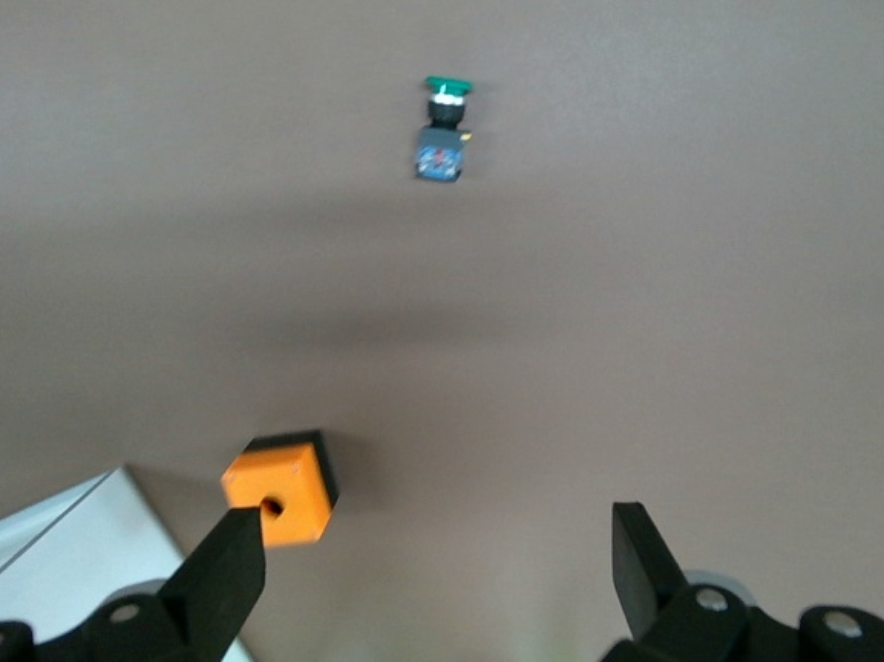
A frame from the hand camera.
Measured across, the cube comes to 96 millimetres.
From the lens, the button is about 479 millimetres away.
